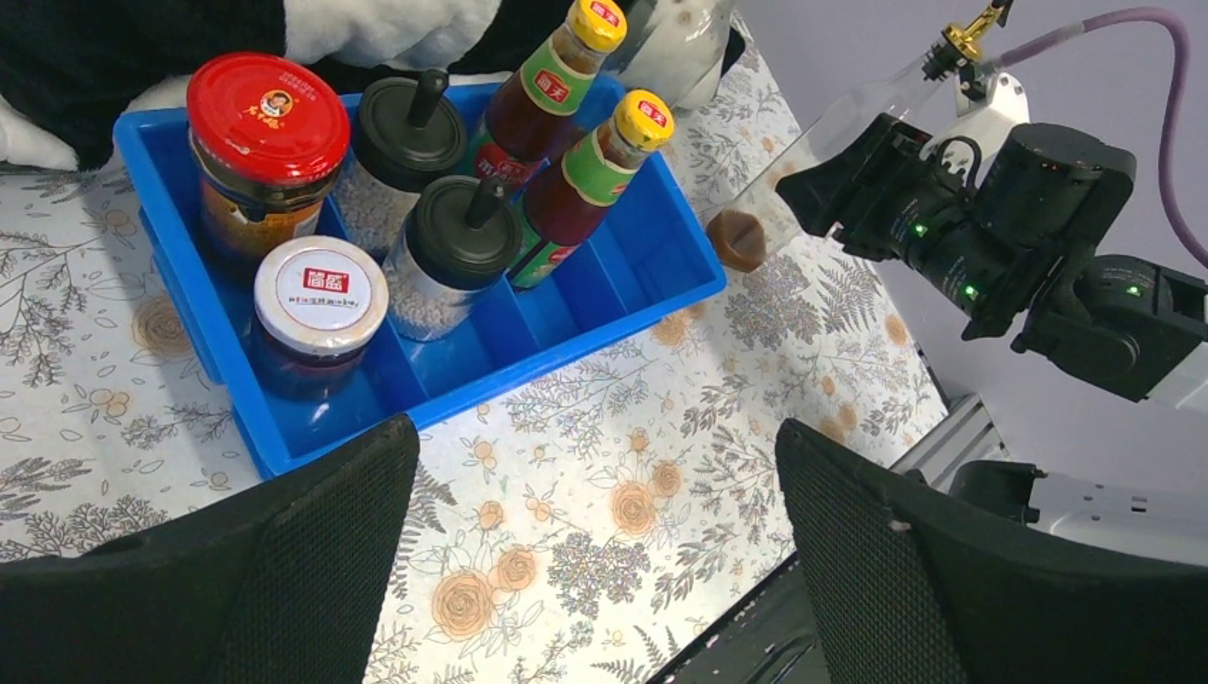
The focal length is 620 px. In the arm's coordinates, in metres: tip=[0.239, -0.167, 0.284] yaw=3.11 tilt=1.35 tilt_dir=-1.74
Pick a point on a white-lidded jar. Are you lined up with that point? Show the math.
White-lidded jar: at (321, 292)
Going straight down, the gripper lands at: (361, 545)
Offset right in the picture ~ -0.057 m
Offset up in the picture ~ 0.104 m
Picture right, in the arm's axes = (cos(yaw), sin(yaw)) = (cos(3.11), sin(3.11)) = (-1.000, 0.032)
Picture up, in the arm's axes = (-sin(yaw), cos(yaw)) = (-0.032, -1.000)
Move = offset right * picture right + offset up * picture up = -0.057 * (-1.000, 0.032) + 0.104 * (-0.032, -1.000) = (0.054, -0.106) m
New position = tip + move = (0.239, -0.167) + (0.054, -0.106) = (0.293, -0.273) m
Distance to move = sqrt(0.054**2 + (-0.106)**2) = 0.119 m
Lined up (within 0.02 m)? 0.119 >= 0.02, so no
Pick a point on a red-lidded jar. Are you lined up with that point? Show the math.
Red-lidded jar: at (269, 127)
Going straight down, the gripper lands at: (361, 545)
Offset right in the picture ~ -0.095 m
Offset up in the picture ~ 0.156 m
Picture right, in the arm's axes = (cos(yaw), sin(yaw)) = (cos(3.11), sin(3.11)) = (-1.000, 0.032)
Picture up, in the arm's axes = (-sin(yaw), cos(yaw)) = (-0.032, -1.000)
Move = offset right * picture right + offset up * picture up = -0.095 * (-1.000, 0.032) + 0.156 * (-0.032, -1.000) = (0.090, -0.159) m
New position = tip + move = (0.239, -0.167) + (0.090, -0.159) = (0.329, -0.326) m
Distance to move = sqrt(0.090**2 + (-0.159)**2) = 0.183 m
Lined up (within 0.02 m)? 0.183 >= 0.02, so no
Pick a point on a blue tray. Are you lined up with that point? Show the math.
Blue tray: at (643, 271)
Going straight down, the gripper lands at: (361, 545)
Offset right in the picture ~ 0.192 m
Offset up in the picture ~ 0.240 m
Picture right, in the arm's axes = (cos(yaw), sin(yaw)) = (cos(3.11), sin(3.11)) = (-1.000, 0.032)
Picture up, in the arm's axes = (-sin(yaw), cos(yaw)) = (-0.032, -1.000)
Move = offset right * picture right + offset up * picture up = 0.192 * (-1.000, 0.032) + 0.240 * (-0.032, -1.000) = (-0.200, -0.234) m
New position = tip + move = (0.239, -0.167) + (-0.200, -0.234) = (0.039, -0.401) m
Distance to move = sqrt((-0.200)**2 + (-0.234)**2) = 0.308 m
Lined up (within 0.02 m)? 0.308 >= 0.02, so no
